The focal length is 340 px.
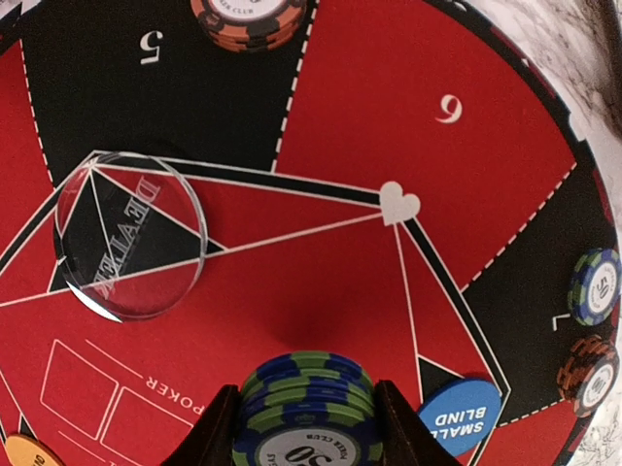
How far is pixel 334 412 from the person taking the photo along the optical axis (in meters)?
0.07

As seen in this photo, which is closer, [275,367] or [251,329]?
[275,367]

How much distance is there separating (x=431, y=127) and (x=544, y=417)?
0.18 metres

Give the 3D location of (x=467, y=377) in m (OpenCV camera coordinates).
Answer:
(0.074, 0.066, 0.129)

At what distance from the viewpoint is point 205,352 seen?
0.12 meters

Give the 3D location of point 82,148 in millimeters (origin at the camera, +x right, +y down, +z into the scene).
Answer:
(-85, -32, 107)

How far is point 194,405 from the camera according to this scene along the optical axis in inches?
4.79

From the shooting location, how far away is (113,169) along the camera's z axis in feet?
0.35

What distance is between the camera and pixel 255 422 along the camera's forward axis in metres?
0.07

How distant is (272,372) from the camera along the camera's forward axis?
8.1 centimetres

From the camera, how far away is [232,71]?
0.11 m

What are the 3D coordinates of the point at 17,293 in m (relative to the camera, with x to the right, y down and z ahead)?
(-0.128, 0.028, 0.111)

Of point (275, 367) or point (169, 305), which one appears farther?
point (169, 305)

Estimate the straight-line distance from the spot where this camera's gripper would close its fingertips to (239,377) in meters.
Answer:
0.04

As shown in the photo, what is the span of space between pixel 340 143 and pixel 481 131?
0.06 m

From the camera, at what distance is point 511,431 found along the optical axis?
0.450 ft

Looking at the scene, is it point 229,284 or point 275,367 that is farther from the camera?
point 229,284

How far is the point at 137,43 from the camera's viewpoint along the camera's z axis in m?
0.10

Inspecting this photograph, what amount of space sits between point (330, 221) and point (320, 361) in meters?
0.05

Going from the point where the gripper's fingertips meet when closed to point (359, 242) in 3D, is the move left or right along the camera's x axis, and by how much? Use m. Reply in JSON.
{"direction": "right", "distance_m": 0.019}

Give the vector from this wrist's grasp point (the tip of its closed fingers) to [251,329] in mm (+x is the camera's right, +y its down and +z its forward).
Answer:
(-20, -15, 26)

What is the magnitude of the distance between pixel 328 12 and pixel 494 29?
0.247ft

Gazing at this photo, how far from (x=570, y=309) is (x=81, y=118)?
0.776 ft

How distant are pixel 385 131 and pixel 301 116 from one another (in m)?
0.03

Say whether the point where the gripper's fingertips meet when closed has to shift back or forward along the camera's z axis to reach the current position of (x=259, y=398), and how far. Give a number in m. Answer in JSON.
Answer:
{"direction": "back", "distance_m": 0.018}
